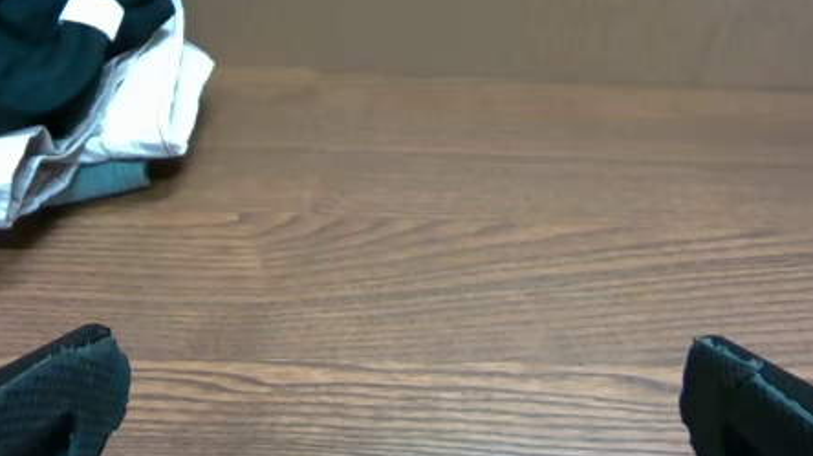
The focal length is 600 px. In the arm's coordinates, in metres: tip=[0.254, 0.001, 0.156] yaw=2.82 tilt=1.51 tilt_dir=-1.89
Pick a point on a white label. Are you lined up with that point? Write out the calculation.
White label: pixel (92, 10)
Going straight down, the gripper lands: below the picture
Offset right in the picture ~ -0.191 m
Offset up in the picture ~ 0.294 m
Picture right, in the arm's axes = (cos(yaw), sin(yaw)) = (cos(2.82), sin(2.82)) = (-0.949, 0.316)
Picture up, in the arm's axes = (-sin(yaw), cos(yaw)) = (-0.316, -0.949)
Move = offset right * picture right + offset up * picture up = -0.191 * (-0.949, 0.316) + 0.294 * (-0.316, -0.949) = (0.088, -0.339) m
New position = tip + move = (0.254, 0.001) + (0.088, -0.339) = (0.342, -0.338) m
Distance to move = sqrt(0.088**2 + (-0.339)**2) = 0.350 m
Lined up (within 0.02 m)? 0.350 >= 0.02, so no
